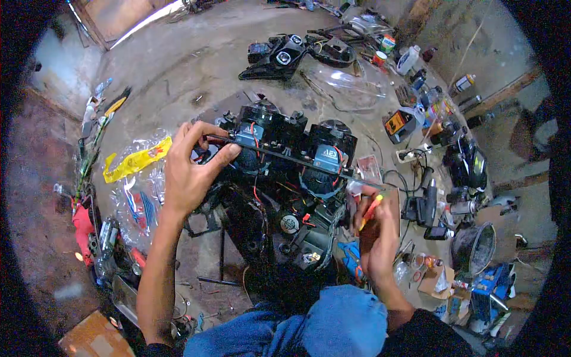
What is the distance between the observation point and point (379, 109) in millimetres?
758

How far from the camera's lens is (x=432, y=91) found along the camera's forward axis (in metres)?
0.70

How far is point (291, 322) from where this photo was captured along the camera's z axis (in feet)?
1.10

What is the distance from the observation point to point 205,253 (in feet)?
2.00

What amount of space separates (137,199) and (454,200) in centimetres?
157.2

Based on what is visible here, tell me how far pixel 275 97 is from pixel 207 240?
2.150 feet

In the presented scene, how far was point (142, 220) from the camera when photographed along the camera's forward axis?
56.5cm

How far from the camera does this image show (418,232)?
2.168 ft

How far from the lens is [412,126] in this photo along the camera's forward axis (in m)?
0.56

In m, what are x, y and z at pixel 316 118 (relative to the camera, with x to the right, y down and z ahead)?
(0.133, -0.260, 0.746)

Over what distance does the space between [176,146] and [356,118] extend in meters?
0.74

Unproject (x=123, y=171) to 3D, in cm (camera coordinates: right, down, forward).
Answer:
(-75.7, -3.9, 59.7)

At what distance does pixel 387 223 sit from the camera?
0.785 feet

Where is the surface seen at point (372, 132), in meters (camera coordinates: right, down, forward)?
(0.385, -0.206, 0.725)

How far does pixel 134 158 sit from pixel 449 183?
1629 millimetres

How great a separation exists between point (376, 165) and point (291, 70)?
57.5 centimetres

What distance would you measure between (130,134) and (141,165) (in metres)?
0.26

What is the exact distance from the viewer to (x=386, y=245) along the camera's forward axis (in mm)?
230
